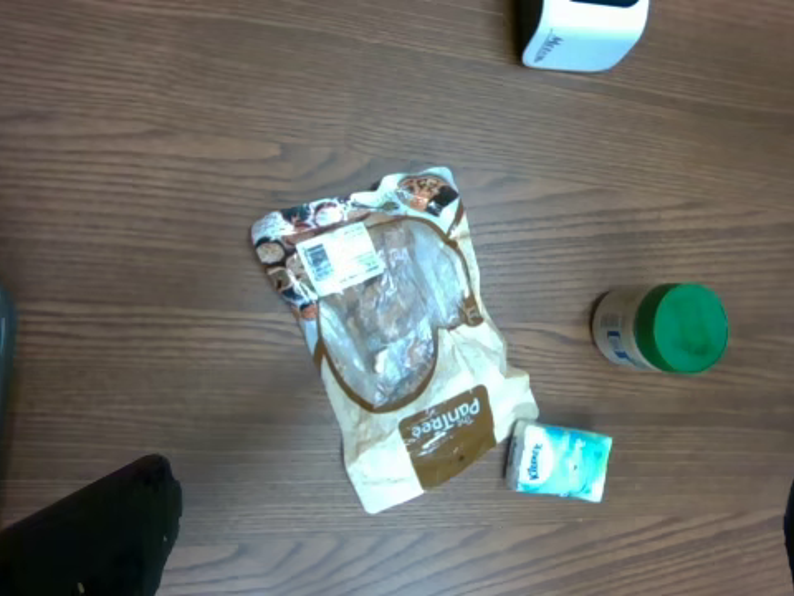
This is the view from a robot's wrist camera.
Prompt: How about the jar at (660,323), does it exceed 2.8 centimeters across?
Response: yes

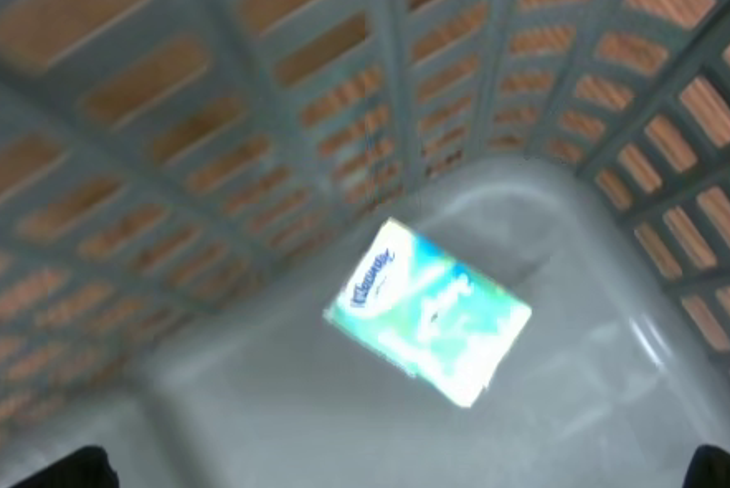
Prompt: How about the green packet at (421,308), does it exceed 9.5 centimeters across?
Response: no

